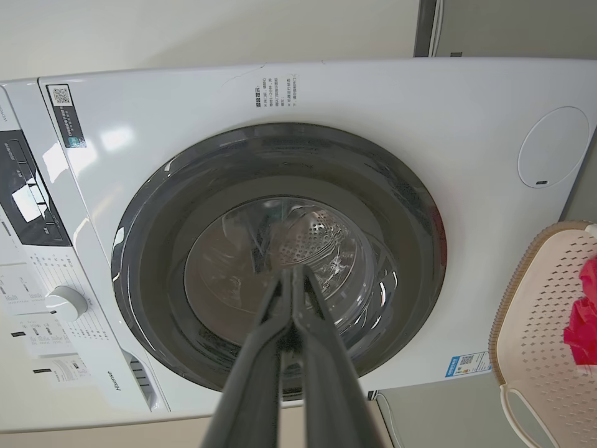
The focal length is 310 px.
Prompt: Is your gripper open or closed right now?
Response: My gripper is closed.

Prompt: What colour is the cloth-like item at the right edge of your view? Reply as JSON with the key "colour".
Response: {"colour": "pink"}

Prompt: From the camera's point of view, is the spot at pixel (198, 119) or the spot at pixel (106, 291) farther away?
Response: The spot at pixel (106, 291) is more distant.

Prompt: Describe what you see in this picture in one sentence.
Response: A front-loading washing machine with a round dark-rimmed door appears turned on its side in the view, with a gripper in front of it and part of a basket holding something bright at the right.

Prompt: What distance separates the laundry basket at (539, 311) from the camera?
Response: About 42.6 cm from the camera.

